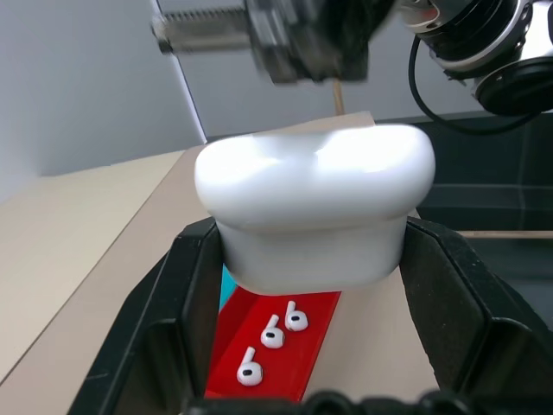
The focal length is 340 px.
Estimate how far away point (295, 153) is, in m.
0.074
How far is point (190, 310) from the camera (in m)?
0.064
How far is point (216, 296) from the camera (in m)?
0.088
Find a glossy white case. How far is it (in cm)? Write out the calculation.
Pixel: (309, 209)
Opposite edges: (215, 219), (417, 203)
Size in the image = √((417 − 215)² + (219 − 203)²) = 203 px
Real size ≈ 4.5 cm
Distance = focal length × real size ÷ size in the image = 340 × 4.5 ÷ 203 = 7.5 cm
